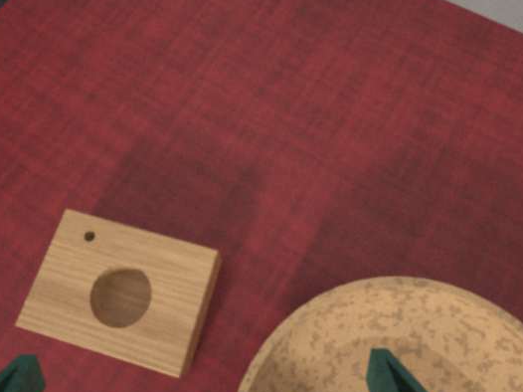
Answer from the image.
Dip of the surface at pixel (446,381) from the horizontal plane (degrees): 0
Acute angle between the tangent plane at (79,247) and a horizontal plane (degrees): 0
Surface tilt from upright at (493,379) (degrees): 55
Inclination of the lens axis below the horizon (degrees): 72
